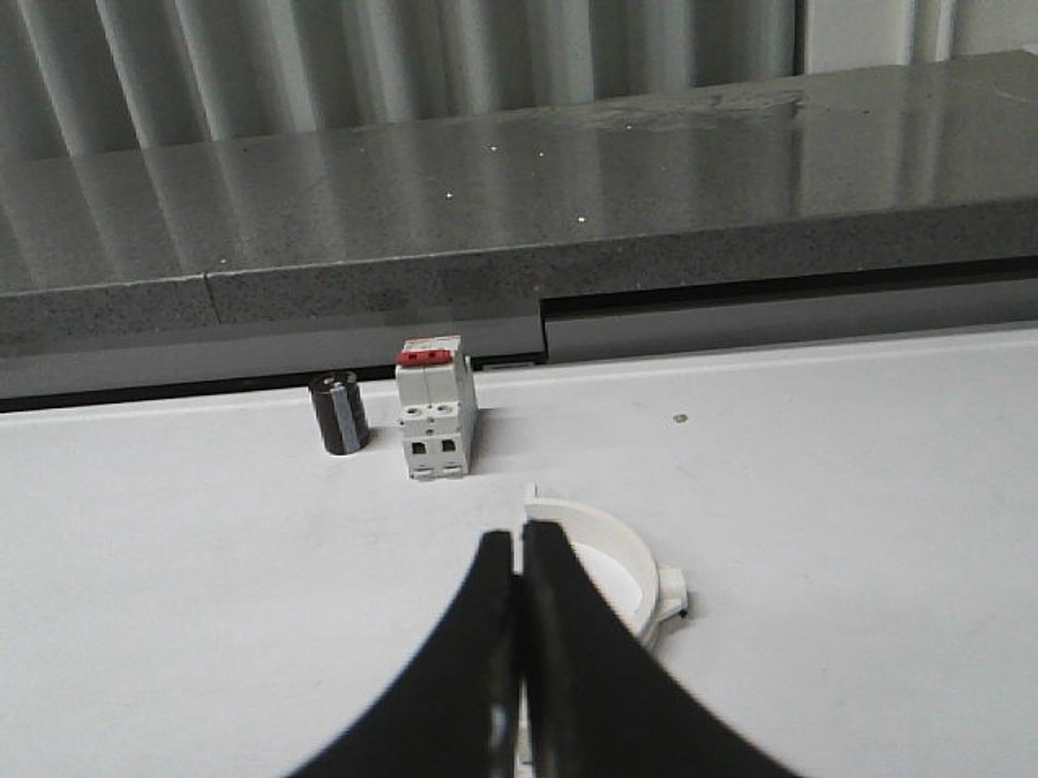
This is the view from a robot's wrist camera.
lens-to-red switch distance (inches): 18
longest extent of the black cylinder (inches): 2
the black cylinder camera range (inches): 20
